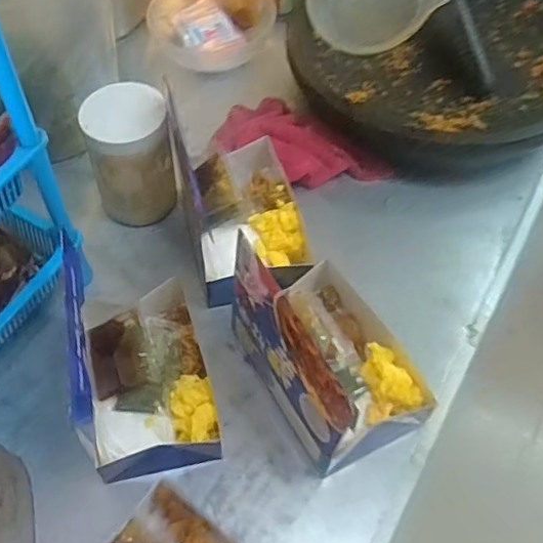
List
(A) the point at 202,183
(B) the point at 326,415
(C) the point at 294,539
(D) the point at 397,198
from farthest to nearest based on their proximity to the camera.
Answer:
(D) the point at 397,198 > (A) the point at 202,183 > (C) the point at 294,539 > (B) the point at 326,415

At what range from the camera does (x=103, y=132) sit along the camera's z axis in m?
0.605

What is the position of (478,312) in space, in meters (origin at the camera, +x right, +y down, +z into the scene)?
(0.209, 0.044, 0.647)

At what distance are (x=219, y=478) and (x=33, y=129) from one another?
1.124 feet

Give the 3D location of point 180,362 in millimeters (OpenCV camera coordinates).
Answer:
(-86, 86, 562)

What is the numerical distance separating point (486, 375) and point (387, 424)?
1196 mm

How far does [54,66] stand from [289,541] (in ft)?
1.796

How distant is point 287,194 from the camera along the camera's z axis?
0.663 meters

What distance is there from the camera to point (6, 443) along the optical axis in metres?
0.564

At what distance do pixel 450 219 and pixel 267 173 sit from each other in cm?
21.3

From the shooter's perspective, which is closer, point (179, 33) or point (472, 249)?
point (472, 249)

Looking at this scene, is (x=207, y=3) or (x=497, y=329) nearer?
(x=207, y=3)

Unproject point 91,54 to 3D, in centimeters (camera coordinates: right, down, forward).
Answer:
(-20.5, -24.5, 67.8)

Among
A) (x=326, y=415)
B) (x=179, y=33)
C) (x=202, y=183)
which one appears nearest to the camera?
(x=326, y=415)

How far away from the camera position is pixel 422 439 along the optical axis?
1.827ft

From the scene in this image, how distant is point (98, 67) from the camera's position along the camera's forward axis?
2.287 feet

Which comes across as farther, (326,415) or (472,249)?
(472,249)

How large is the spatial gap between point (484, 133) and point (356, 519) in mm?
466

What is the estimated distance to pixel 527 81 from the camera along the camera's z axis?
0.789 metres

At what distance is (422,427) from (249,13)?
25.74 inches

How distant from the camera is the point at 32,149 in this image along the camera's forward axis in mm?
486

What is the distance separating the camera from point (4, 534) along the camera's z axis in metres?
0.447

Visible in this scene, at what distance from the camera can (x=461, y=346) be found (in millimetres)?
630
